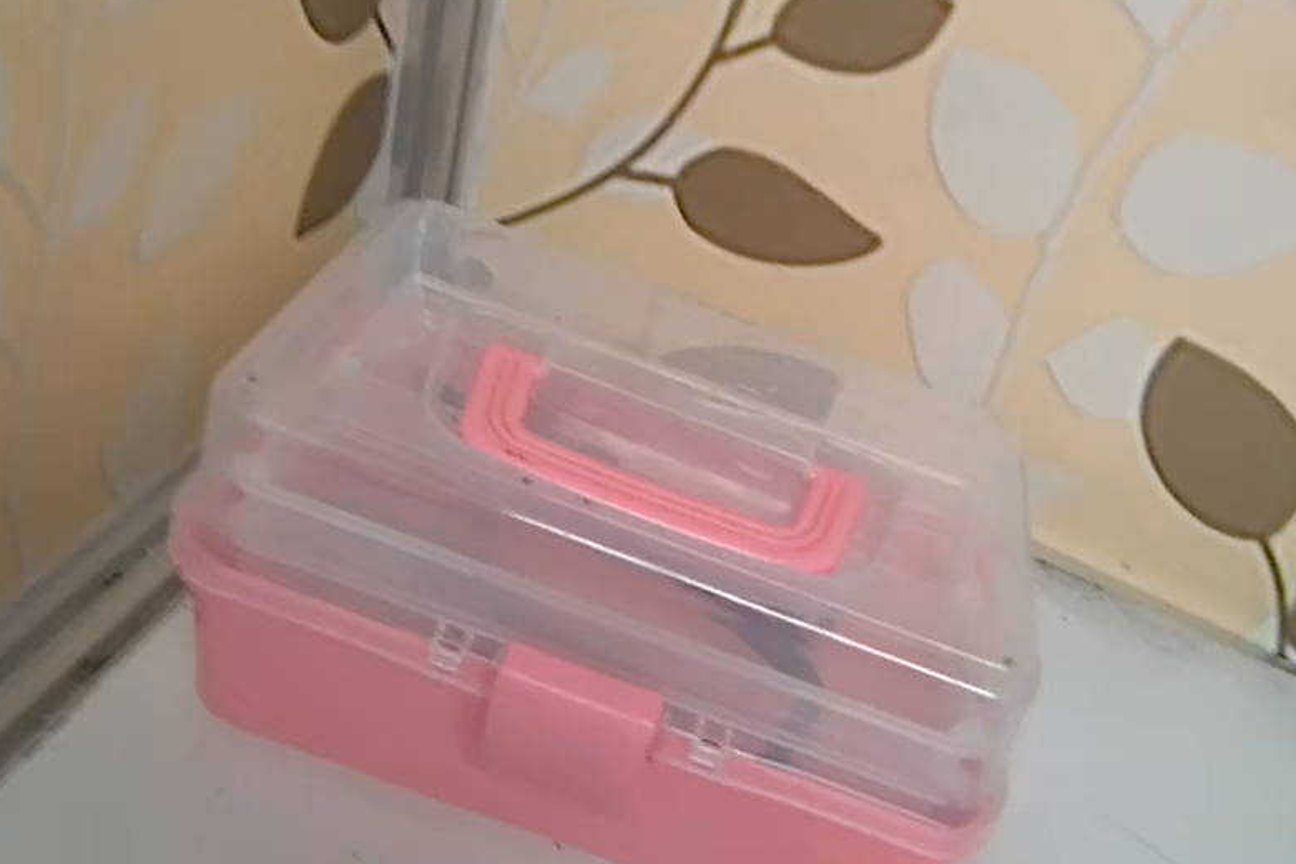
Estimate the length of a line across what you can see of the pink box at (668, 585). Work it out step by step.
True span ≈ 24.8 cm
Opposite edges: (210, 418), (1018, 713)
Span in the image = √((1018 − 210)² + (713 − 418)²) = 860 px
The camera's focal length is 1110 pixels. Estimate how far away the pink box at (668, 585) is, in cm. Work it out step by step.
Distance = focal length × true span / span in the image = 1110 × 24.8 / 860 = 32.0 cm
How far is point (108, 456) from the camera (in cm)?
41.6
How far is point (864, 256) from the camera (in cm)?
55.3
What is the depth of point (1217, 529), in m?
0.572
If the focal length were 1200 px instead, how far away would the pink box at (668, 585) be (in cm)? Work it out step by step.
Distance = focal length × true span / span in the image = 1200 × 24.8 / 860 = 34.6 cm
